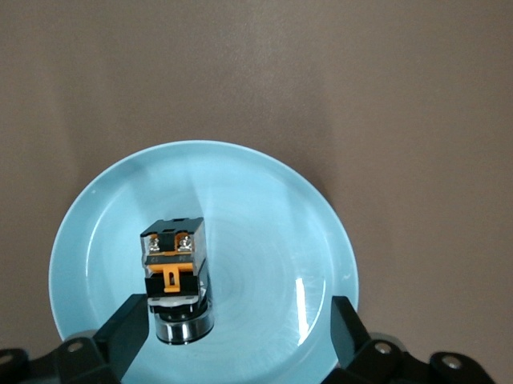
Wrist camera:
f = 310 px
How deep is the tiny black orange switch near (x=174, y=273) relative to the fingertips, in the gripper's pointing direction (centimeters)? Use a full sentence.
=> Measured along the approach axis, the fingertips are short of the tiny black orange switch near (x=174, y=273) by 0.6 cm.
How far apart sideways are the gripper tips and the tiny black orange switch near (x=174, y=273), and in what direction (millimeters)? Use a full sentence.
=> To be in line with the tiny black orange switch near (x=174, y=273), the fingertips should slide 36 mm left.
